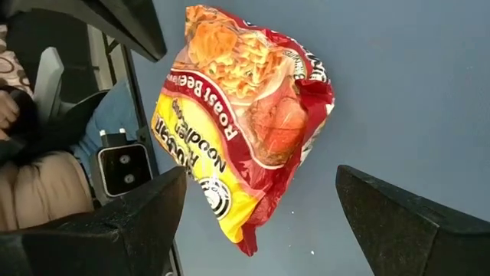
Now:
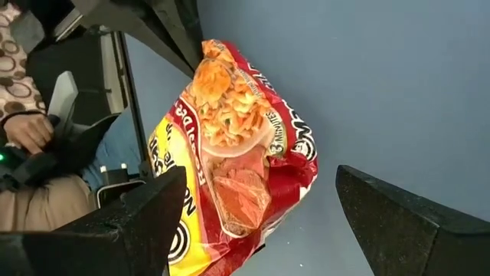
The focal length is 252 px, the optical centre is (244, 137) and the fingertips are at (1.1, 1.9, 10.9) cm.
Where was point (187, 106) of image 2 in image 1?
[193, 72]
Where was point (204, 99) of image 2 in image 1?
[208, 59]
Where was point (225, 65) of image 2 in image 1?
[225, 24]
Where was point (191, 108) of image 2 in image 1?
[198, 73]
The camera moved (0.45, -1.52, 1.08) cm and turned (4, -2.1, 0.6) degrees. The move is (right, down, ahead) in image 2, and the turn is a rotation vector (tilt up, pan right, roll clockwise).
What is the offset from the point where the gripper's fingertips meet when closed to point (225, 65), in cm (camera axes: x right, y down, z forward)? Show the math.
Same point in image 1: (225, 24)
Lens distortion: small
Without the rotation = (225, 24) rotated by (-4, 2.1, -0.6) degrees = (234, 45)
Parallax in y = 45 - 65 = -20 px
Pixels from centre = 45 - 137 = -92 px
Depth = (focal length * move down - pixels from centre * move ahead) / parallax = (252 * (-1.52) - (-92) * 1.08) / (-20) = (-383.04 - (-99.36)) / (-20) = -283.68 / (-20) = 14.2 cm
Right of the camera = (x - centre x) * depth / focal length = (225 - 244) * 14.2 / 252 = -1.1 cm
Down from the camera = (y - centre y) * depth / focal length = (65 - 137) * 14.2 / 252 = -4.1 cm
Offset = (right, down, depth) - fingertips = (-1.1, -4.1, 14.2) - (1.1, 1.9, 10.9) = (-2.2, -6.0, 3.3) cm
Would closing now pinch that exact spot? no
